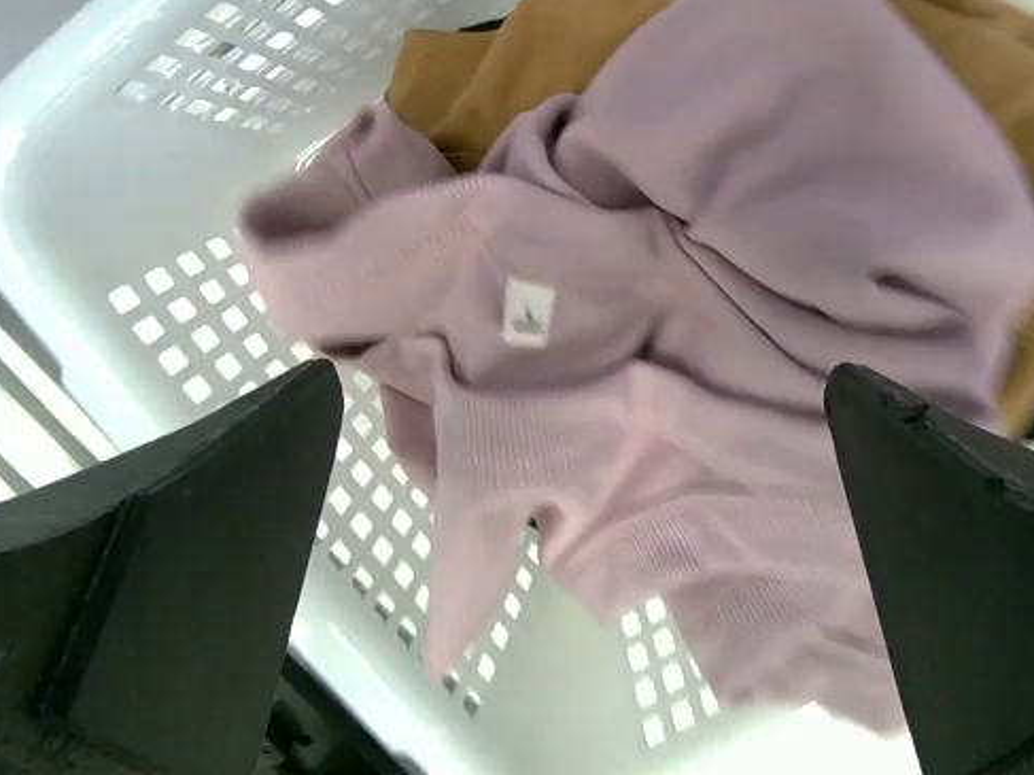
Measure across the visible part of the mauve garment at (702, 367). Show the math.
True size ≈ 18.7 cm
Edge pixels: (580, 96), (861, 721)
Apparent size = √((861 - 580)² + (721 - 96)²) = 685 px
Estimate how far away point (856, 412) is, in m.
0.14
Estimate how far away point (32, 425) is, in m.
0.33
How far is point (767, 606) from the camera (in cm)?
22.6
